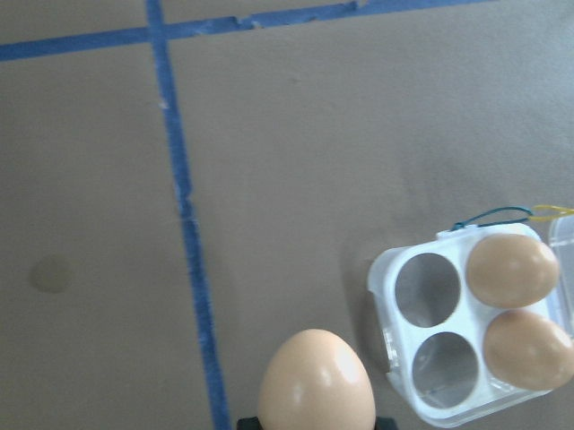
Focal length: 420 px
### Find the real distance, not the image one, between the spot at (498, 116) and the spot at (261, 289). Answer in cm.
Around 20.4 centimeters.

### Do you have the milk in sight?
No.

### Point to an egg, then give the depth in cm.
(316, 381), 14.5 centimeters

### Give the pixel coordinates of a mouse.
I can't spot any mouse.

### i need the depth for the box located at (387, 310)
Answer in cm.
Around 23.8 centimeters.

